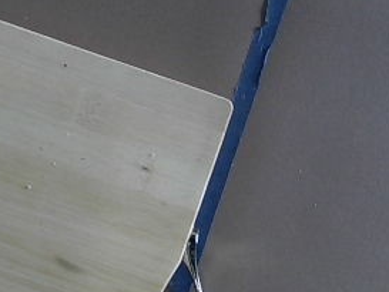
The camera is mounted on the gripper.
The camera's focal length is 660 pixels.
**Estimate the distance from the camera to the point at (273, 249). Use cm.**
33.0 centimeters

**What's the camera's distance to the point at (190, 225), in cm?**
31.6 centimeters

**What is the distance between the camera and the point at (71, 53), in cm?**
31.2 centimeters

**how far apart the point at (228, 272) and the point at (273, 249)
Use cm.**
2.5 centimeters

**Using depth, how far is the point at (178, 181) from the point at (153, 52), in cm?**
6.5 centimeters

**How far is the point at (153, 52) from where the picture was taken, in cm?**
32.4 centimeters

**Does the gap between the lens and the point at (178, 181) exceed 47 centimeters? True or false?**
false

